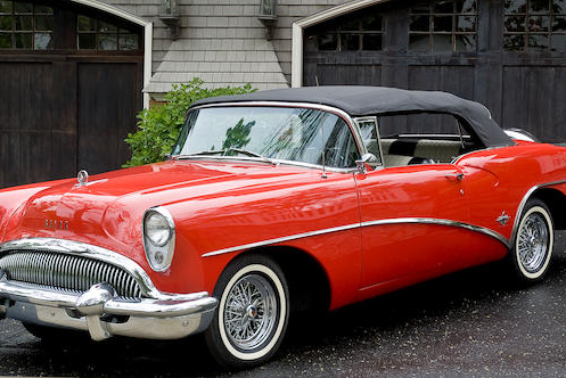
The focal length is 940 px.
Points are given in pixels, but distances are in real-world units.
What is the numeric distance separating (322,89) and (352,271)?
1.47 metres

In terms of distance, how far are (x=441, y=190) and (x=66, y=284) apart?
2.64m

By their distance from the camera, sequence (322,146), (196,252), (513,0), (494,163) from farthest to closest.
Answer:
(513,0)
(494,163)
(322,146)
(196,252)

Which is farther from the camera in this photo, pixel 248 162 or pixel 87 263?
pixel 248 162

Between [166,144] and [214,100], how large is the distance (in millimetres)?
3274

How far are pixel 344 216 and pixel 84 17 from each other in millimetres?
8548

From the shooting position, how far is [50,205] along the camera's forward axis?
16.7 ft

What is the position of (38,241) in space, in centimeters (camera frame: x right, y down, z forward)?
(-130, 28, 501)

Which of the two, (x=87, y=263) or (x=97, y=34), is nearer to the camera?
(x=87, y=263)

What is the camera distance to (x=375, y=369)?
5.16 metres

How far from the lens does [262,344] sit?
520cm

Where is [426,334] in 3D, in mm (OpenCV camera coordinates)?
(908, 919, 5955)

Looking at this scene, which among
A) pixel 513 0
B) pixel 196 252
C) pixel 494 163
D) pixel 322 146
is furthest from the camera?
pixel 513 0

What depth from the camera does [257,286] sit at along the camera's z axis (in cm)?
521

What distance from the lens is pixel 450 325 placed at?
6.20 metres

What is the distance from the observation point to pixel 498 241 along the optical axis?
22.5 ft

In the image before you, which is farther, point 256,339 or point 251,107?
point 251,107

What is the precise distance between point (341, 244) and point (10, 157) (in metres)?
8.93

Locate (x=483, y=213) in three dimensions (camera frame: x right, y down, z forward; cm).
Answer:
(142, 17, 667)

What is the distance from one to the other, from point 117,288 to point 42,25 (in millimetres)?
9177

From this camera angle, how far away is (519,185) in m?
7.09

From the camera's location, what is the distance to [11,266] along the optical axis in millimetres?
5156

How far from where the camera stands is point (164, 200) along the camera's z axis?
4.88 metres
